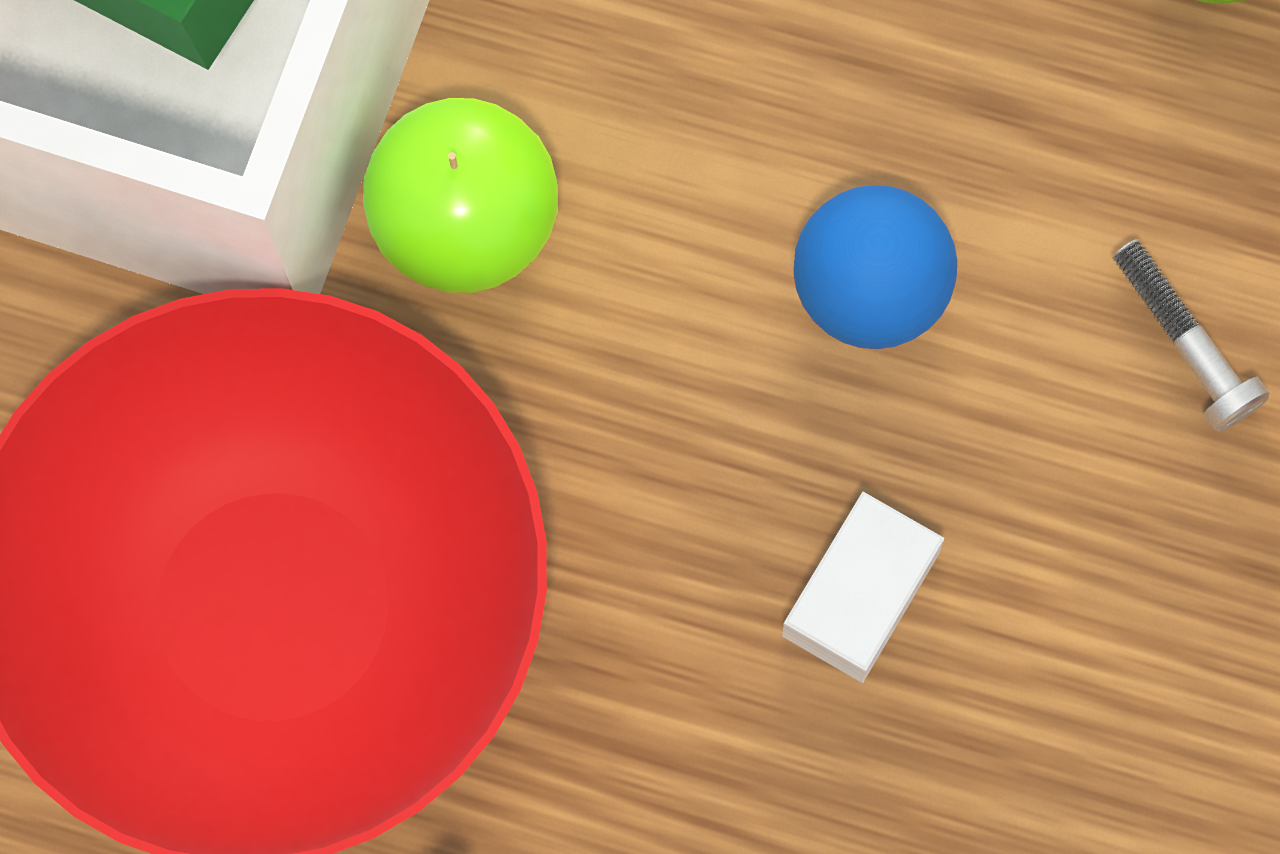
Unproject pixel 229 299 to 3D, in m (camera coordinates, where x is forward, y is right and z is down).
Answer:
(1.114, -0.138, -0.043)

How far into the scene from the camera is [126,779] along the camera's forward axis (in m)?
1.106

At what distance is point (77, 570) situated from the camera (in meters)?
1.136

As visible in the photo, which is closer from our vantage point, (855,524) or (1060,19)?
(855,524)

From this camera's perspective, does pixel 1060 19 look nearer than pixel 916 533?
No

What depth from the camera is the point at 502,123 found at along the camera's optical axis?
1.134 meters

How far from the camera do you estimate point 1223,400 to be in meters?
1.138

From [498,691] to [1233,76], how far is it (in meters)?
0.351

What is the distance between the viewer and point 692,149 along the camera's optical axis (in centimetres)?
118.7

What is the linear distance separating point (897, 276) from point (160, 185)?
0.817 ft

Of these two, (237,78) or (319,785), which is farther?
(237,78)

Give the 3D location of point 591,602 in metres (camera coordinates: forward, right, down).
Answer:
(1.145, -0.017, 0.061)

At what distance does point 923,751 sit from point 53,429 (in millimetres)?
316

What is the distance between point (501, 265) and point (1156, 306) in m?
0.229

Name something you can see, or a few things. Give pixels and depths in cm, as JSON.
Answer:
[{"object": "ball", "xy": [875, 267], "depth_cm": 111.7}, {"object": "block", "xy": [862, 587], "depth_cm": 111.9}]

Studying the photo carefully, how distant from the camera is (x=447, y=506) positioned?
3.730 feet

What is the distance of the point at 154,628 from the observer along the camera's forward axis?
3.745ft

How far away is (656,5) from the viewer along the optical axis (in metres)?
1.202
